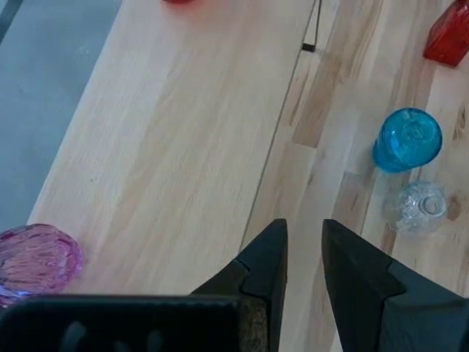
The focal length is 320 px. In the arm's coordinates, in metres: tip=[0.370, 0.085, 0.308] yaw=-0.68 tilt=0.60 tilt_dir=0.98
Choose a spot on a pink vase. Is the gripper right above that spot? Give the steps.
Pink vase: pixel (19, 263)
Going straight down, the gripper lands at: (303, 253)
Offset right in the image: about -0.205 m
Offset up in the image: about -0.011 m
Image right, in the arm's axes = (cos(yaw), sin(yaw)) = (cos(-0.68), sin(-0.68)) = (0.778, -0.629)
Image up, in the arm's axes = (-sin(yaw), cos(yaw)) = (0.629, 0.778)
Move = offset right * image right + offset up * image up = -0.205 * (0.778, -0.629) + (-0.011) * (0.629, 0.778) = (-0.166, 0.120) m
Goal = tip + move = (0.370, 0.085) + (-0.166, 0.120) = (0.204, 0.205) m
Length of the move = sqrt((-0.166)^2 + 0.120^2) = 0.205 m
Lined up (within 0.02 m)? 0.205 >= 0.02, so no
